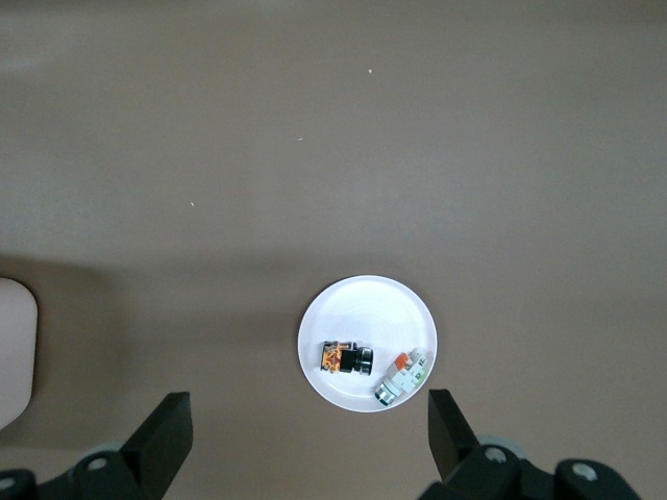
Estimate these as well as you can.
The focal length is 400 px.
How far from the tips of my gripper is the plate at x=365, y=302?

38.4 cm.

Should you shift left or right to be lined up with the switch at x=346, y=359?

Right.

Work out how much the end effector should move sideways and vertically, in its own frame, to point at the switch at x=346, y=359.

2.8 cm right, then 12.1 cm down.

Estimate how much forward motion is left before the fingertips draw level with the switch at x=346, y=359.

34.5 cm.

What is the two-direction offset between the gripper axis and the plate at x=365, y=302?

5.4 cm right, then 5.3 cm down.

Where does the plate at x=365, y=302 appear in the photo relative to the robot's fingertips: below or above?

Above.

